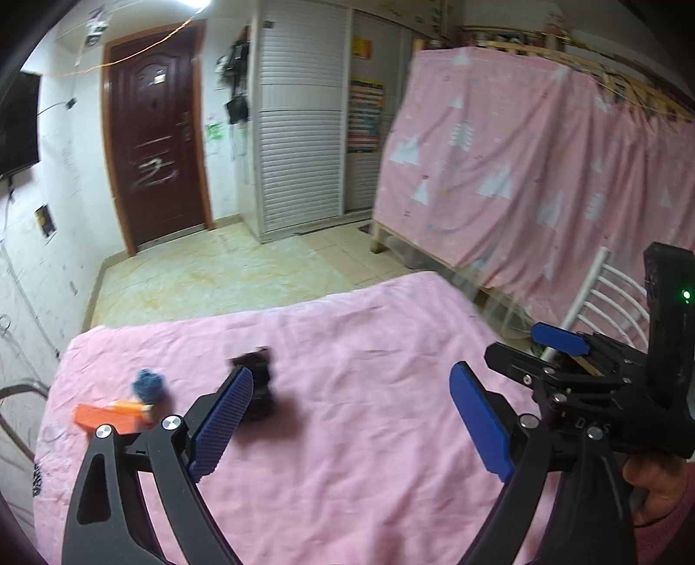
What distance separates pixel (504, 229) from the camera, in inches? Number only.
44.2
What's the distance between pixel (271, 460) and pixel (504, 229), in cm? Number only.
133.8
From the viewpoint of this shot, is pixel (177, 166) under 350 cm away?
yes
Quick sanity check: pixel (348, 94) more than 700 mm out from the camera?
yes
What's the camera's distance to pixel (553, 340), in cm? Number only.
17.7
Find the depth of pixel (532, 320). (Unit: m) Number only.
1.054
